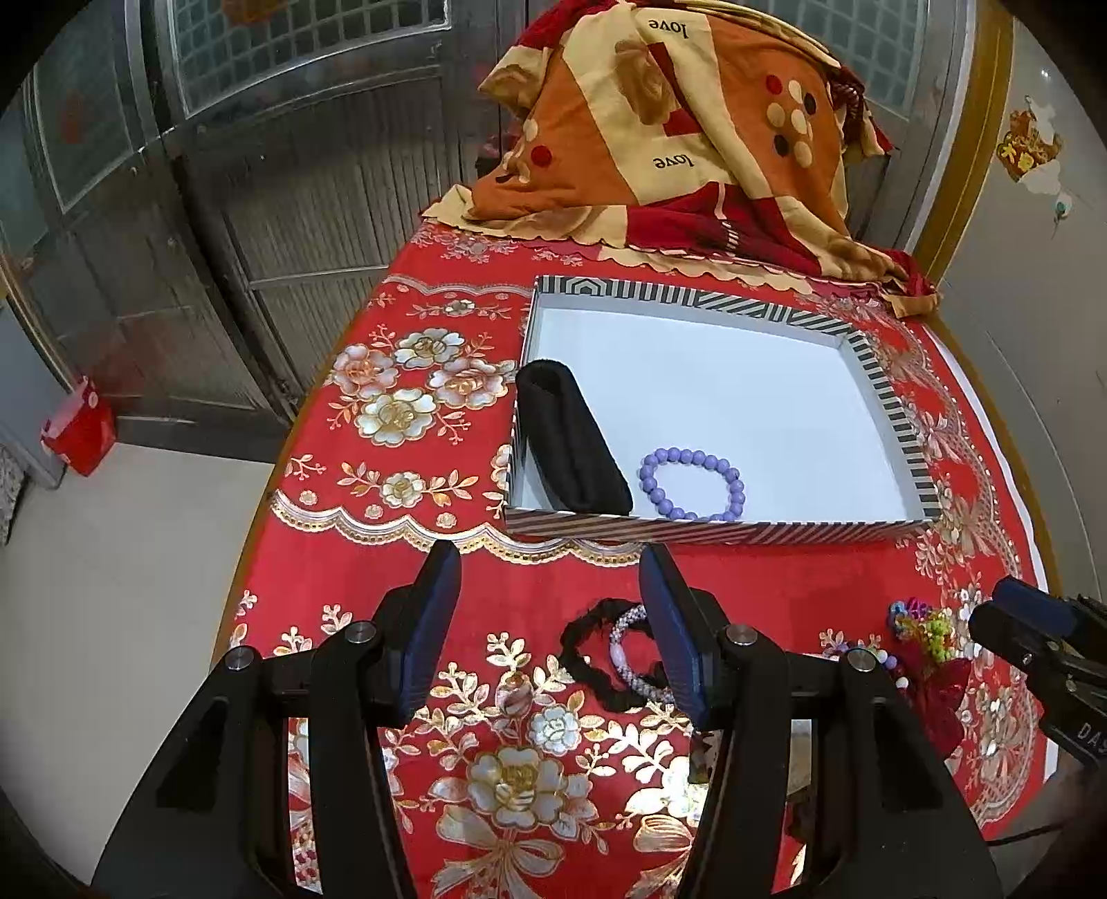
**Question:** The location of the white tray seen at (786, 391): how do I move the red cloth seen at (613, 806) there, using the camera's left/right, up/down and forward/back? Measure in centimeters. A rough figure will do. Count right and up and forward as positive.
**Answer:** +17, +24, +17

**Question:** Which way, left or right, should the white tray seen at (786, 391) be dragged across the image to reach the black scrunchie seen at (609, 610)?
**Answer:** left

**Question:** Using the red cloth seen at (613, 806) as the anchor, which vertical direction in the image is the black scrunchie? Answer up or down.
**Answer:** up

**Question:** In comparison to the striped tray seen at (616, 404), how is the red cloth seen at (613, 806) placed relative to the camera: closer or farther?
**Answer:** closer

